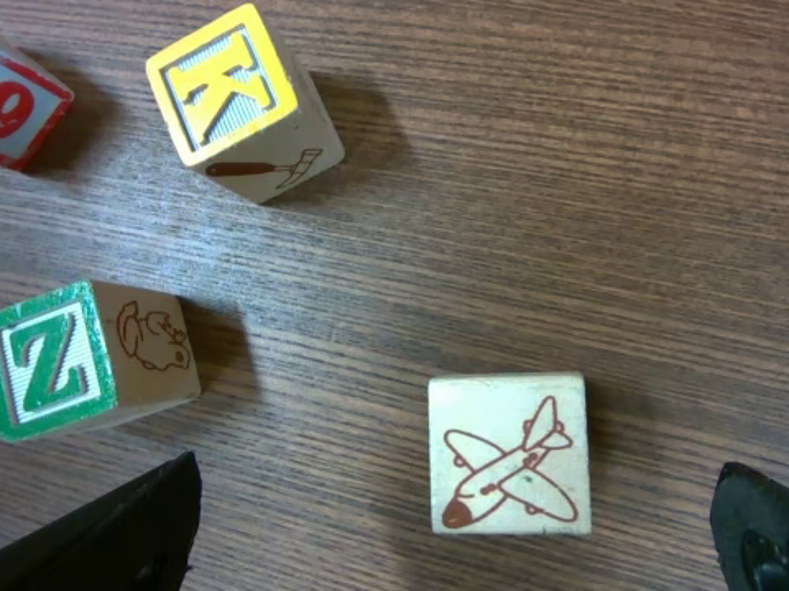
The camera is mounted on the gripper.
How much more forward travel do the fingers need to be level with the yellow-faced cube at (240, 105)? Give it in metres. Number only. -> 0.050
How much lateral travel brings the tool tip in line with the yellow-faced cube at (240, 105)? Give it in metres. Number only. Use signs: + is right. -> -0.047
How much should the hand move up or down, in its own frame, to line up with the yellow-faced cube at (240, 105)? Give it in metres. Number only. Positive means up. -> 0.060
